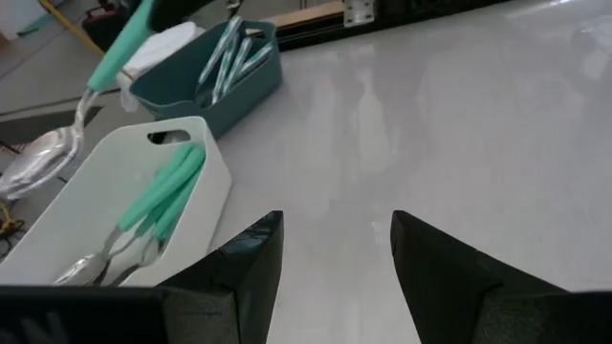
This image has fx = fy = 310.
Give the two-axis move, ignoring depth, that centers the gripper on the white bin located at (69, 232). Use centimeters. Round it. left by 24 / down by 10
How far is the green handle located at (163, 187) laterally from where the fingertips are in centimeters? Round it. left by 16
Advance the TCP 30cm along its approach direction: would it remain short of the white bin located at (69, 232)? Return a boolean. False
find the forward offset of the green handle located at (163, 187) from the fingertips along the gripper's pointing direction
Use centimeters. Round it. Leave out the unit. 20
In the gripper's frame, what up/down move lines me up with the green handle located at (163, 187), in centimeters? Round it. down by 7
